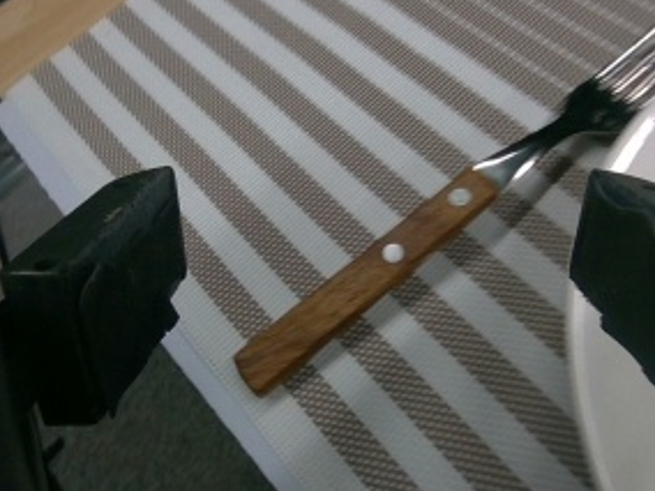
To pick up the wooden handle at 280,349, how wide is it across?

1.3 cm

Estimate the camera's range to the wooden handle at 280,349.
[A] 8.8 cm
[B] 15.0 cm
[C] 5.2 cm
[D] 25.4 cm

B

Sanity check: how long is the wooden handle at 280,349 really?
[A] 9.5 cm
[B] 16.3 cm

A

